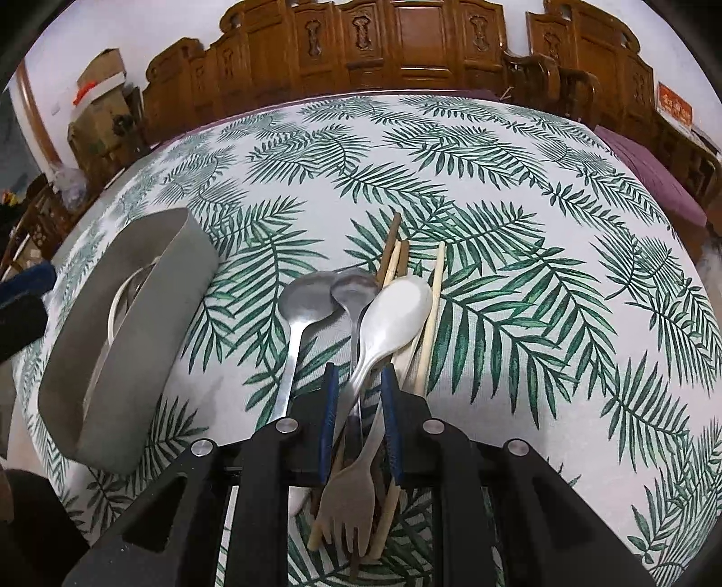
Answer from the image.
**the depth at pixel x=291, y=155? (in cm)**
around 31.9 cm

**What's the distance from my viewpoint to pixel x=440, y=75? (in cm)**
around 79.5 cm

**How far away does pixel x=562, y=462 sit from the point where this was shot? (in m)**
around 0.097 m

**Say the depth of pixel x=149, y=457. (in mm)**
around 124 mm

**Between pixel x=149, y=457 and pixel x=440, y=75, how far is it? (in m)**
around 1.306 m

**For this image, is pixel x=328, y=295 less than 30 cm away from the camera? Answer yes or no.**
yes

